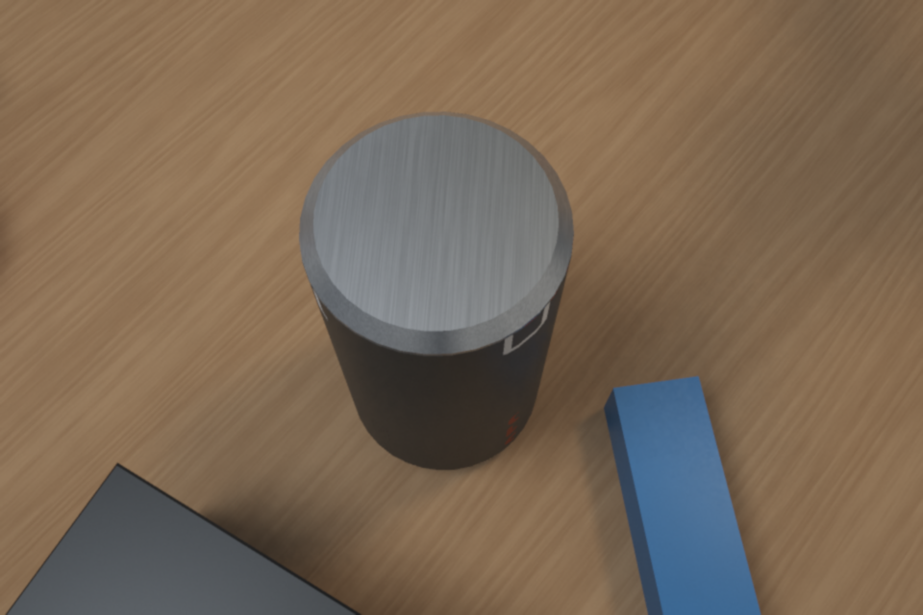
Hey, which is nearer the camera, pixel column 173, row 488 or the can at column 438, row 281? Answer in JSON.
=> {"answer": "can at column 438, row 281"}
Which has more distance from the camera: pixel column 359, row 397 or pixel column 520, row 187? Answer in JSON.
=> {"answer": "pixel column 359, row 397"}
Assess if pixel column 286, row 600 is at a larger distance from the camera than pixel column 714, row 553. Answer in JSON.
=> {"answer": false}
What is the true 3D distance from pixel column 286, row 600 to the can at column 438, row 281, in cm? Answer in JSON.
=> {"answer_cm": 8.9}
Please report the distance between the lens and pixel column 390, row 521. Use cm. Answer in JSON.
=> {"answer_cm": 30.6}
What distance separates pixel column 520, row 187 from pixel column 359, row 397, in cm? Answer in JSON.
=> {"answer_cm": 8.9}
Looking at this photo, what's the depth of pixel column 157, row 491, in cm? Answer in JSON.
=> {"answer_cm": 23.5}
